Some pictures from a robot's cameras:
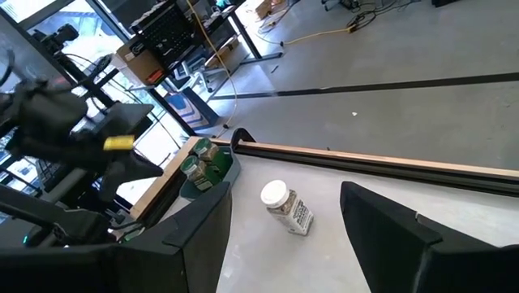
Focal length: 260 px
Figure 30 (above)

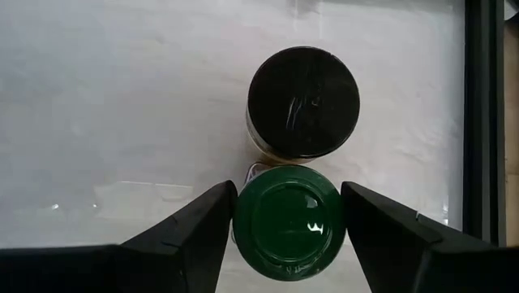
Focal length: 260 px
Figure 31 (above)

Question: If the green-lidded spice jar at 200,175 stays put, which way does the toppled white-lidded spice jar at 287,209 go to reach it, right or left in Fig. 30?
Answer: Left

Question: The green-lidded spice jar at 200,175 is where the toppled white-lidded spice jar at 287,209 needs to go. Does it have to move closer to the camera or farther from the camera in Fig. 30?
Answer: Farther

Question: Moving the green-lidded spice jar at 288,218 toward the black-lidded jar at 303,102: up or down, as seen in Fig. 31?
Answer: Up

